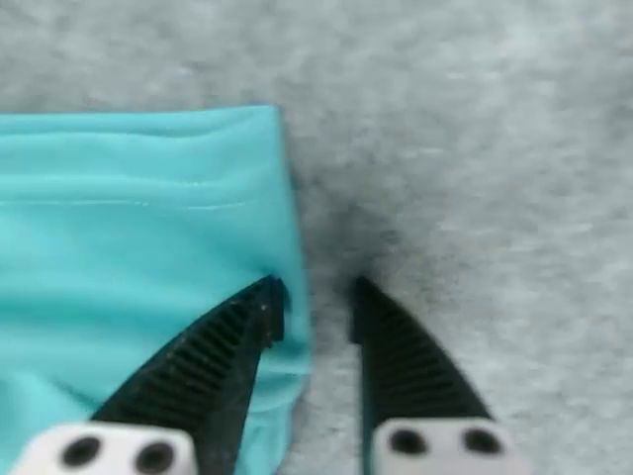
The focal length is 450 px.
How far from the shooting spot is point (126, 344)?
14.3 cm

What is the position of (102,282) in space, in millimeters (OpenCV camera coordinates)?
(-61, 15, 133)

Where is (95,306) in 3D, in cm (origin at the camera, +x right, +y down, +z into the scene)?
(-6.6, 2.3, 13.7)

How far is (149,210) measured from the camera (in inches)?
4.71

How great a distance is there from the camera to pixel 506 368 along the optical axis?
0.141 m

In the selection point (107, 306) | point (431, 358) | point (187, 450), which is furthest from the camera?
point (107, 306)

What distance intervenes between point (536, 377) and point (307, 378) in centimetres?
7.4

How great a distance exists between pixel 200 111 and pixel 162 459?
0.242 ft

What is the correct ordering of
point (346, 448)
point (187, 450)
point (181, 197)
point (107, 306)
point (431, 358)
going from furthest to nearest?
point (346, 448) → point (107, 306) → point (181, 197) → point (431, 358) → point (187, 450)

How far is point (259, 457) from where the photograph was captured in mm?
166

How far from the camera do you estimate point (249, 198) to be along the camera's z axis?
116mm

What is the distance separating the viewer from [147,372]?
0.093 m

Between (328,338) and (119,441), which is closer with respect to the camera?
(119,441)

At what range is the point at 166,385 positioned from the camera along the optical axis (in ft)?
0.295

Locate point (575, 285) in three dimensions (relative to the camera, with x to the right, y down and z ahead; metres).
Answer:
(0.071, 0.014, 0.121)

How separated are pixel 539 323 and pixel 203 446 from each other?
0.099 m

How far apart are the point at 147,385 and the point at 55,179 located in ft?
0.203

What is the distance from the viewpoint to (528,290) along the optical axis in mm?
123

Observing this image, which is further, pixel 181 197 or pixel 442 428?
pixel 181 197

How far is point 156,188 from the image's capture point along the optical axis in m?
0.116

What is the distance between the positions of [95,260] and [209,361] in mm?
55
